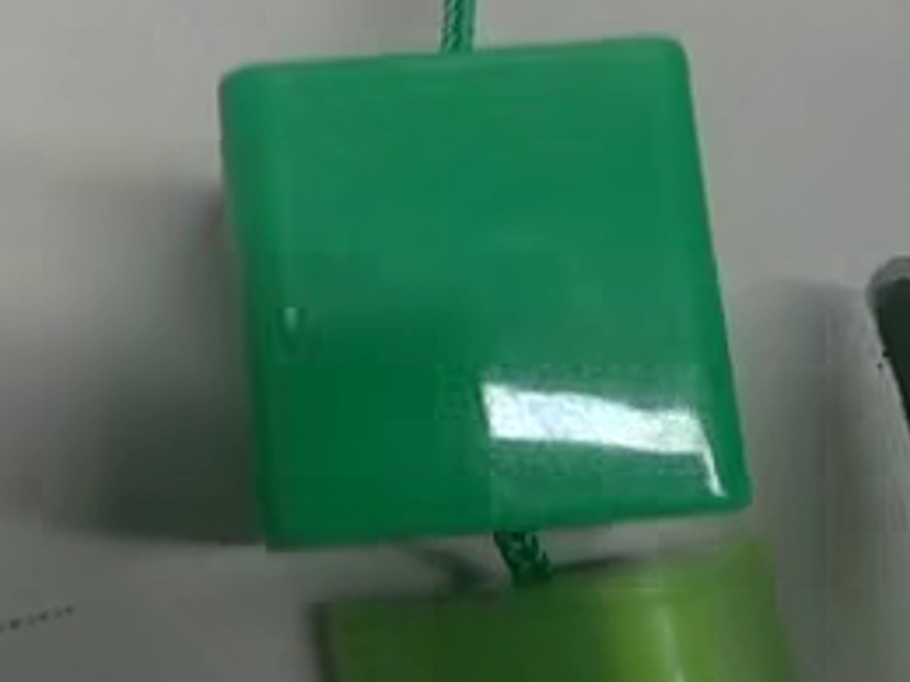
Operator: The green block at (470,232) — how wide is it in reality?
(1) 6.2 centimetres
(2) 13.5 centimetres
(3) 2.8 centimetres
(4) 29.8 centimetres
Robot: 3
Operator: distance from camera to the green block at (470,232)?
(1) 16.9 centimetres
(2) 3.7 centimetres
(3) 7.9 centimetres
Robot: 3
